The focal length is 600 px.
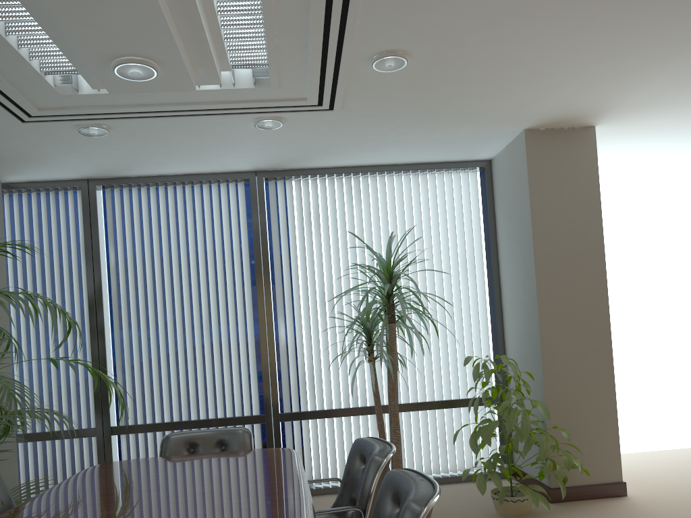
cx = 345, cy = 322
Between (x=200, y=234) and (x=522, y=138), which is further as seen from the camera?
(x=200, y=234)

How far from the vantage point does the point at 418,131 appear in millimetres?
4724

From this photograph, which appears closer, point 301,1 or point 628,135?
point 301,1

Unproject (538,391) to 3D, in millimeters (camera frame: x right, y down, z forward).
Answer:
(1599, 573, 4922)

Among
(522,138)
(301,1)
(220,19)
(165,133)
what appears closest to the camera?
(301,1)

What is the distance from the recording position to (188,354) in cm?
556

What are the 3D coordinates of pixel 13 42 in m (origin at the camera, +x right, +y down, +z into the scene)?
(-1.67, -1.41, 2.99)

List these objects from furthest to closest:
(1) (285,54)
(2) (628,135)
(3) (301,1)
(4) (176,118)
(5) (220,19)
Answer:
(2) (628,135) → (4) (176,118) → (1) (285,54) → (5) (220,19) → (3) (301,1)

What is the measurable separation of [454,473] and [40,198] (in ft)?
15.3

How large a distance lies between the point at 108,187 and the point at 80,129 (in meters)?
1.41

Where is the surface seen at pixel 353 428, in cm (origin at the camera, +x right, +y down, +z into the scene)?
(8, 101, 566)

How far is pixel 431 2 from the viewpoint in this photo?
2865 millimetres

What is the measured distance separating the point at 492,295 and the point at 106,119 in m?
3.66

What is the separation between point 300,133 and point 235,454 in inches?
96.9

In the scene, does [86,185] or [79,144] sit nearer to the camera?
[79,144]

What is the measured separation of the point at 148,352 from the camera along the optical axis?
556cm

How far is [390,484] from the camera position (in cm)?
260

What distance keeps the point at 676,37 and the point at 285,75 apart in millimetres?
2268

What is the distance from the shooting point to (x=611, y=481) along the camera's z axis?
190 inches

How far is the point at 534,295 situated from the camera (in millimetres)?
4872

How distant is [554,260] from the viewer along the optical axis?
15.9ft

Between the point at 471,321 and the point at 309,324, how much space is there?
1.56m

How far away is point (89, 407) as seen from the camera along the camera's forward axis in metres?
5.51
